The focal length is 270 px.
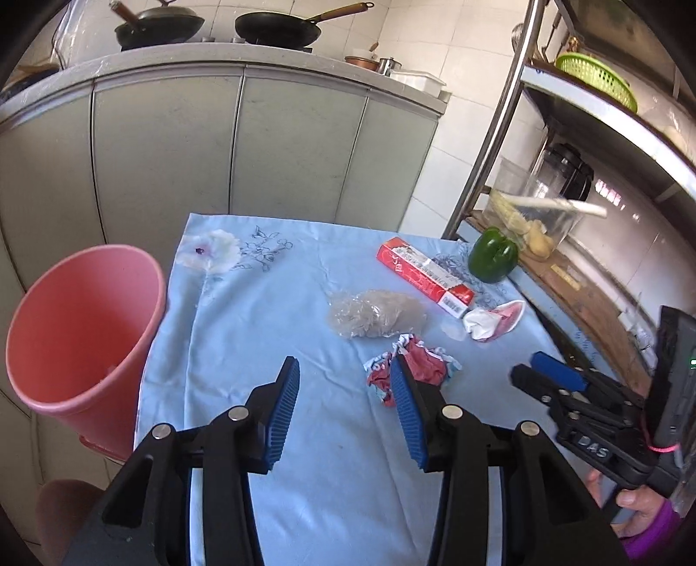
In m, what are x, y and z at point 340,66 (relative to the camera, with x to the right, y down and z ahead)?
(-0.017, -0.647, 0.553)

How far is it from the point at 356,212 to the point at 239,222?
743mm

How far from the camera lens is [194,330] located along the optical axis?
0.206 metres

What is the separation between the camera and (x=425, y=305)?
32.2 centimetres

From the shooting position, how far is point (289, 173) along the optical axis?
0.750m

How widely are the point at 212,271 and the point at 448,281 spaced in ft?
0.935

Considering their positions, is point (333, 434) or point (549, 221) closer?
point (333, 434)

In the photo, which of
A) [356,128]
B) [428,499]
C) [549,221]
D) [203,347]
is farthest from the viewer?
[356,128]

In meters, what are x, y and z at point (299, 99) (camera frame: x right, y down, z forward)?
(-0.130, -0.541, 0.591)

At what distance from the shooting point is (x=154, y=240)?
0.626 m

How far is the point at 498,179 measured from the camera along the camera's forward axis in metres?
0.469

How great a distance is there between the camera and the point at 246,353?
210 millimetres

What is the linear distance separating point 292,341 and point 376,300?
3.34 inches

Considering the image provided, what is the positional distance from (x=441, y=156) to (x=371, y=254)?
0.846 meters

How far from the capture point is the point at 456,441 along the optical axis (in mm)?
64

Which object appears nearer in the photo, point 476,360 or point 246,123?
point 476,360

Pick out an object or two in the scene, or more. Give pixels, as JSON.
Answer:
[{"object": "smooth pink plastic bin", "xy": [82, 331]}]

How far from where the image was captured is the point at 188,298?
0.224 metres
